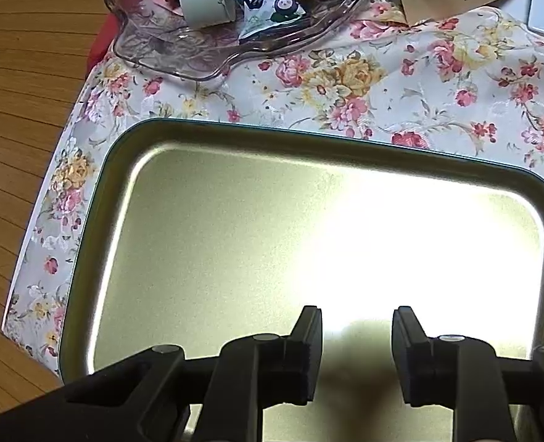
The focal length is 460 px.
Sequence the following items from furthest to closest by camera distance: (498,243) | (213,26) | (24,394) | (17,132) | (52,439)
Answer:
(17,132) → (24,394) → (213,26) → (498,243) → (52,439)

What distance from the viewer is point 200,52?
30.6cm

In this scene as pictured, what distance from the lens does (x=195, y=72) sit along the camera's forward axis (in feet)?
0.989

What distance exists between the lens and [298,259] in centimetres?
28.3

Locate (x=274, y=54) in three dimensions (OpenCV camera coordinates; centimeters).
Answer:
(-0.1, -11.2, 29.9)

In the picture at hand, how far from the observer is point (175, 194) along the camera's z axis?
1.025 ft

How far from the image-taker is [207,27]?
319mm

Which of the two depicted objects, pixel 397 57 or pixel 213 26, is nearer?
pixel 397 57

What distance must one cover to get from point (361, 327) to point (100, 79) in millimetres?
272

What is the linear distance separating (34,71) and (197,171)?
70.4 cm

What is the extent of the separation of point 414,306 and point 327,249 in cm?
6.3

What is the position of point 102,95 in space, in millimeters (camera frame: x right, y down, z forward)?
(-136, -95, 335)

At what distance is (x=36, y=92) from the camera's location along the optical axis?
78.4 cm

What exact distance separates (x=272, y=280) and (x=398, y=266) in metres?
0.078

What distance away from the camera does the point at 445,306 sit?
0.835 ft

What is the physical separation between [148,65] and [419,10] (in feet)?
0.645

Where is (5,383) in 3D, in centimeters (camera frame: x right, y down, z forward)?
(-47.8, 27.8, 67.0)

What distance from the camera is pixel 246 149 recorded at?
12.01 inches

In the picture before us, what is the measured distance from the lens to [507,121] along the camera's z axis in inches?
10.62

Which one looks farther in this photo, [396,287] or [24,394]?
[24,394]

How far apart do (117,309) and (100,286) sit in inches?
0.80

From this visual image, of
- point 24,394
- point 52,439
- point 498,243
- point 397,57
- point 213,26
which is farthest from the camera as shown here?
point 24,394
